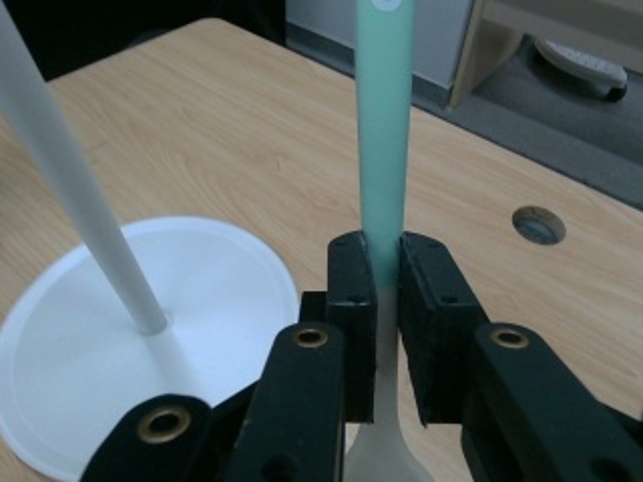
Pixel x=260, y=233 sits 386 mm from the camera.
The estimated distance from the green-handled spoon at x=382, y=129 to pixel x=491, y=390 is 51 mm.
By my estimate, pixel x=491, y=390 is 63 mm from the camera.
From the viewpoint of this photo, the green-handled spoon at x=382, y=129 is 85 mm away.
The depth of pixel x=342, y=49 is 1720 mm.
